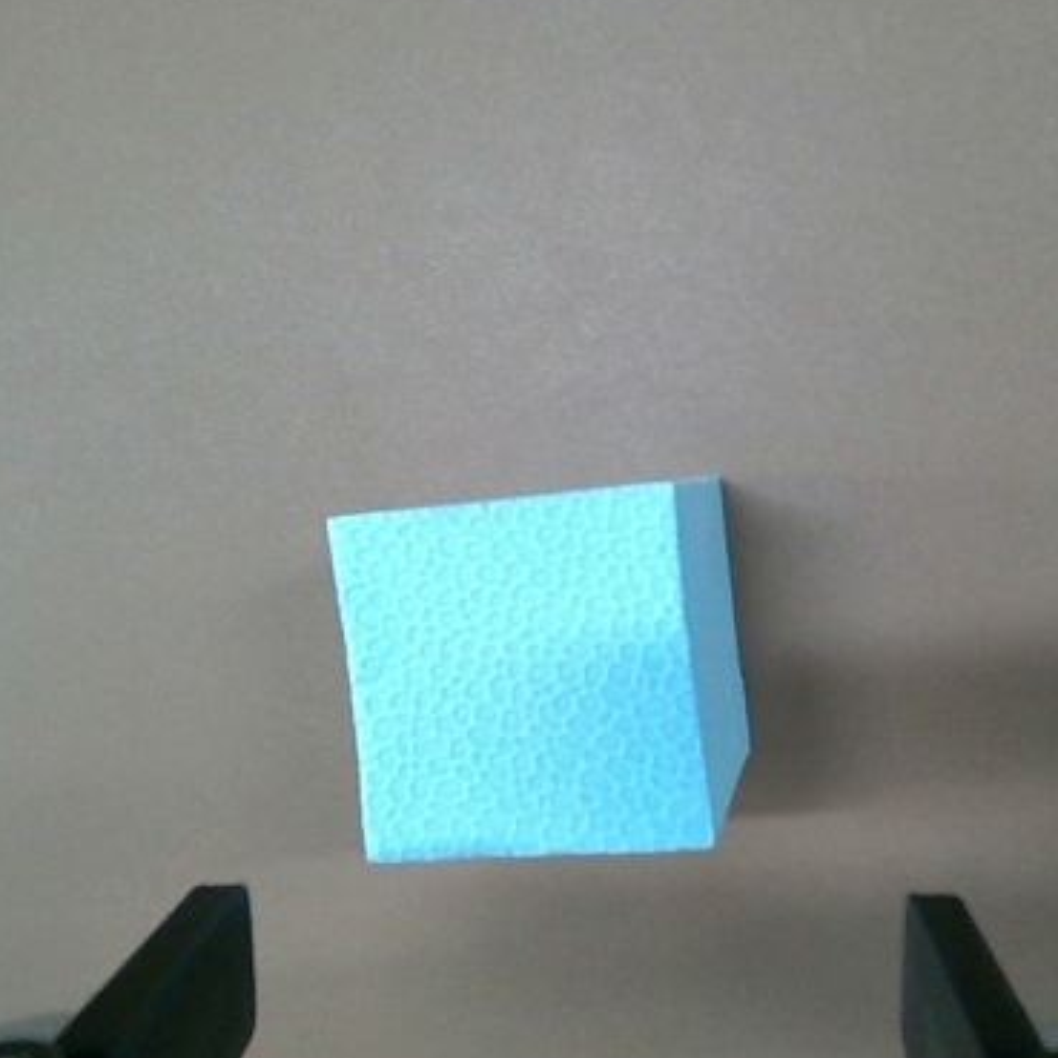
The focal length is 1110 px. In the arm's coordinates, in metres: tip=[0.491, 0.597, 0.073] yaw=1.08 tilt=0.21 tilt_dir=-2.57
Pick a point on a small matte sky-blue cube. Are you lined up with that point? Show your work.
Small matte sky-blue cube: pixel (543, 643)
Spot straight below the gripper: (674, 782)
Gap right in the picture ≈ -0.011 m
Gap up in the picture ≈ 0.038 m
Picture right, in the arm's axes = (cos(yaw), sin(yaw)) = (cos(1.08), sin(1.08)) = (0.471, 0.882)
Picture up, in the arm's axes = (-sin(yaw), cos(yaw)) = (-0.882, 0.471)
Move = gap right · picture right + gap up · picture up = -0.011 · (0.471, 0.882) + 0.038 · (-0.882, 0.471) = (-0.039, 0.008) m
New position = tip + move = (0.491, 0.597) + (-0.039, 0.008) = (0.452, 0.605) m
Distance to move = √((-0.039)² + 0.008²) = 0.040 m
Lined up (within 0.02 m)? 0.040 ≥ 0.02, so no
